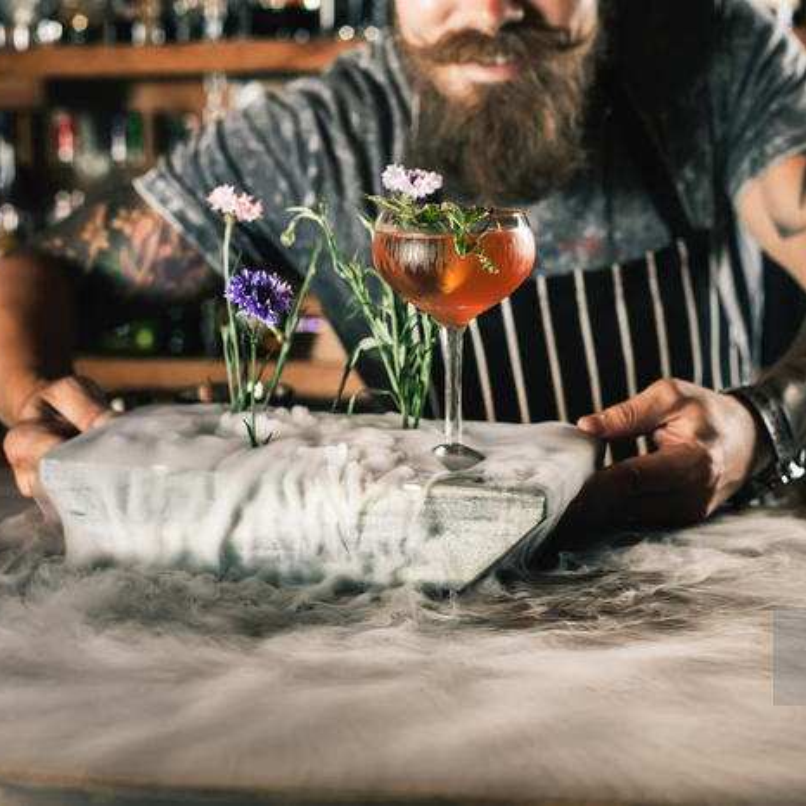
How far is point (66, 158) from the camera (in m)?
2.907
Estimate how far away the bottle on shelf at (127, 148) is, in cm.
275.2
